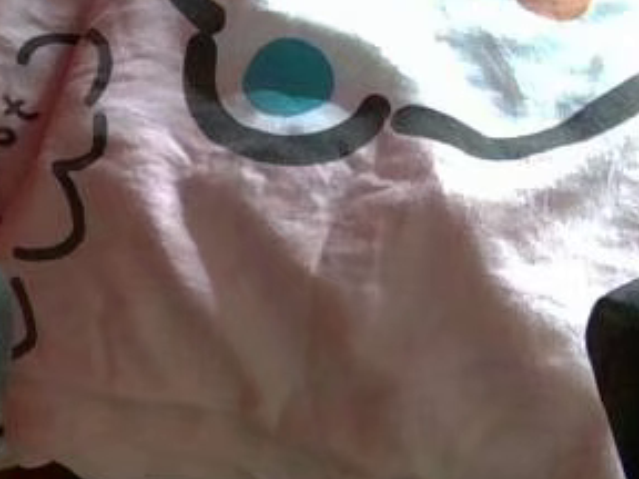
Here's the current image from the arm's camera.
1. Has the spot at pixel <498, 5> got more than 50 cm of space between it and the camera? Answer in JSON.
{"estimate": false}
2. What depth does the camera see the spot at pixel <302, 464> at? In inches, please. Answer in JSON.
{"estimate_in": 10.9}
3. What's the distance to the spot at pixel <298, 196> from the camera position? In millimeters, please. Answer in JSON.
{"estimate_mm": 251}
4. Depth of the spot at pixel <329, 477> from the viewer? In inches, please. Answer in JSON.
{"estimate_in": 10.9}
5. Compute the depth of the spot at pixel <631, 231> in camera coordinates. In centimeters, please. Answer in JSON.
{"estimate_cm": 24.8}
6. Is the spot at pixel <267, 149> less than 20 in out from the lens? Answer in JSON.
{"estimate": true}
